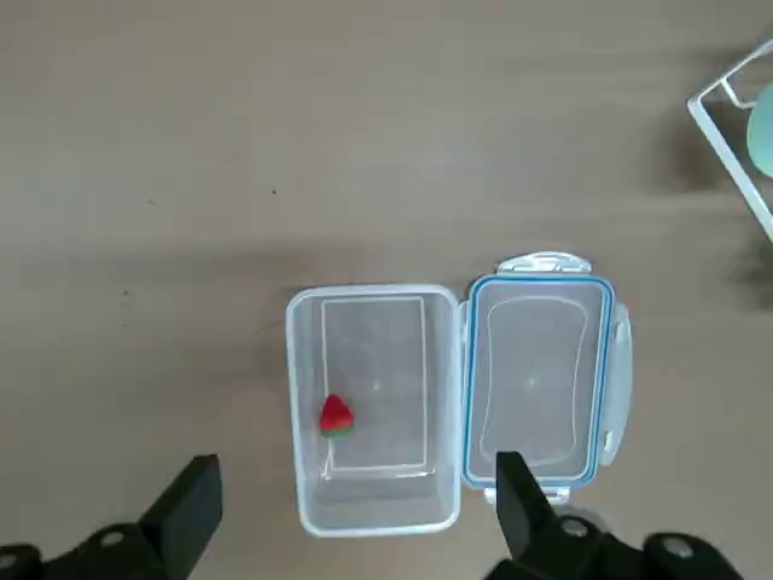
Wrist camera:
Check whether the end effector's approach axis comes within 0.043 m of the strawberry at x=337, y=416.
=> no
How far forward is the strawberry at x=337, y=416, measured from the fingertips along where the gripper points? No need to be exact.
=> 25 cm
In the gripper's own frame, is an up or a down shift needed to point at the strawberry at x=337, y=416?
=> down
